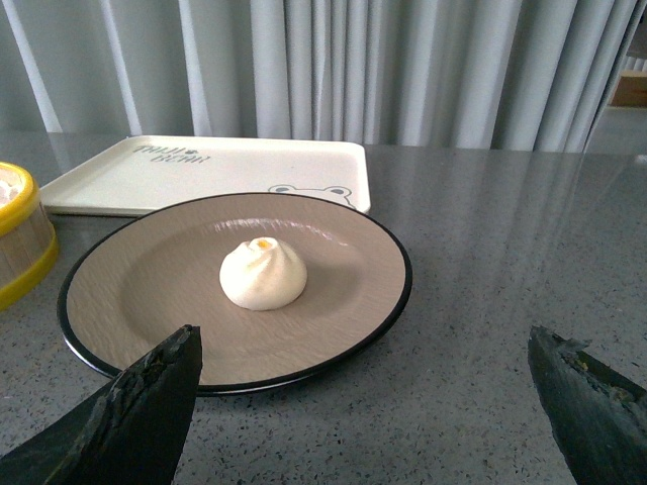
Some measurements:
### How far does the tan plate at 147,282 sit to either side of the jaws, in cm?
I'd say 13.2cm left.

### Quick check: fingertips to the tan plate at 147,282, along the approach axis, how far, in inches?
Looks like 6.0in.

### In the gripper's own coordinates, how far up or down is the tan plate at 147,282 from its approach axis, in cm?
It's 9.1cm down in the gripper's frame.

